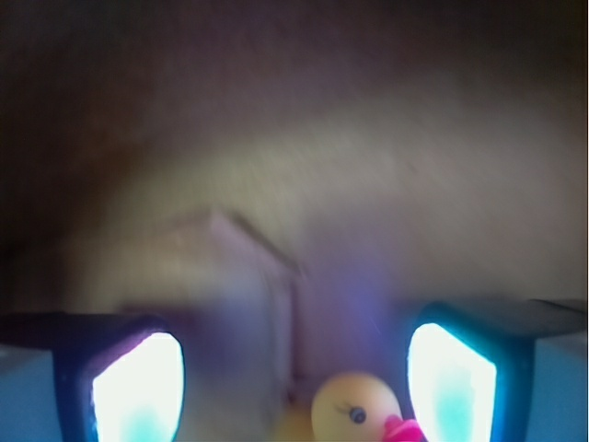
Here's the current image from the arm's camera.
- Camera-to-surface at column 329, row 77 range, in inches? Round it. Answer in JSON.
- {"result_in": 3}
- When you look at this photo, can you tell me which of the two, the surface at column 524, row 254 or the surface at column 33, row 156, is positioned farther away from the camera that took it? Answer in JSON.
- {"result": "surface at column 33, row 156"}
- I'm checking: the surface at column 578, row 90 further than 5.7 inches from the camera? Answer in JSON.
- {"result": false}
- Find the depth of the surface at column 340, row 223. I need it in inches. Round it. Answer in JSON.
- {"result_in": 3}
- Give me the depth of the surface at column 189, row 314. I need it in inches. Round it. Answer in JSON.
- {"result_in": 4}
